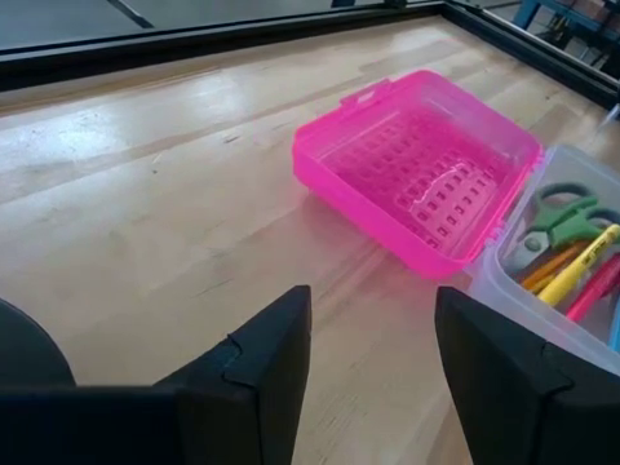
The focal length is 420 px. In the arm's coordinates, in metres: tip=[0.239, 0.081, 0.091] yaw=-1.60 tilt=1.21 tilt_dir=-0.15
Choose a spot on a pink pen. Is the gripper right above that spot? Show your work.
Pink pen: pixel (610, 277)
Where the gripper would land: (298, 448)
Gap right in the image ≈ 0.204 m
Gap up in the image ≈ 0.126 m
Image right, in the arm's axes = (cos(yaw), sin(yaw)) = (cos(-1.60), sin(-1.60)) = (-0.029, -1.000)
Image up, in the arm's axes = (-sin(yaw), cos(yaw)) = (1.000, -0.029)
Move = gap right × image right + gap up × image up = 0.204 × (-0.029, -1.000) + 0.126 × (1.000, -0.029) = (0.120, -0.208) m
Target = tip + move = (0.239, 0.081) + (0.120, -0.208) = (0.359, -0.127) m
Distance to move = √(0.120² + (-0.208)²) = 0.240 m
Lined up (within 0.02 m)? 0.240 ≥ 0.02, so no
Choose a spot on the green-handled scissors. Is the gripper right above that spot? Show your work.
Green-handled scissors: pixel (561, 226)
Where the gripper would land: (298, 448)
Gap right in the image ≈ 0.180 m
Gap up in the image ≈ 0.166 m
Image right, in the arm's axes = (cos(yaw), sin(yaw)) = (cos(-1.60), sin(-1.60)) = (-0.029, -1.000)
Image up, in the arm's axes = (-sin(yaw), cos(yaw)) = (1.000, -0.029)
Move = gap right × image right + gap up × image up = 0.180 × (-0.029, -1.000) + 0.166 × (1.000, -0.029) = (0.161, -0.185) m
Target = tip + move = (0.239, 0.081) + (0.161, -0.185) = (0.400, -0.104) m
Distance to move = √(0.161² + (-0.185)²) = 0.245 m
Lined up (within 0.02 m)? 0.245 ≥ 0.02, so no
